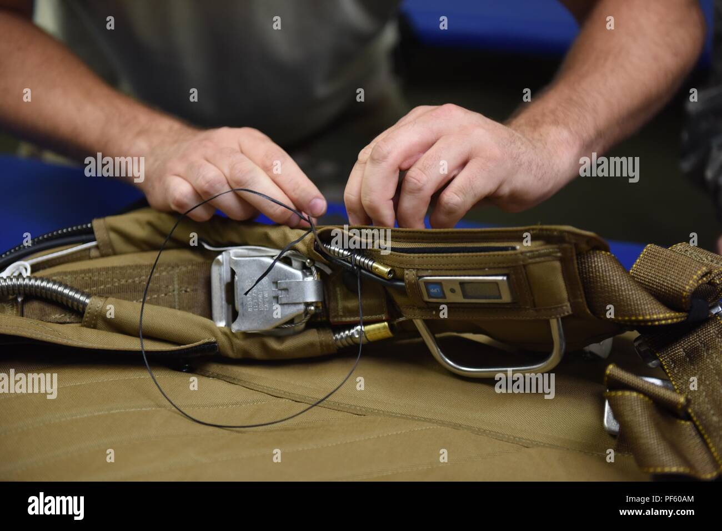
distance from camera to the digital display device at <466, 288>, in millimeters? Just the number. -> 559
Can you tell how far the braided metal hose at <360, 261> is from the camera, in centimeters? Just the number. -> 57.7
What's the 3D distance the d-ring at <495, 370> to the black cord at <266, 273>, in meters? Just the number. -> 0.156
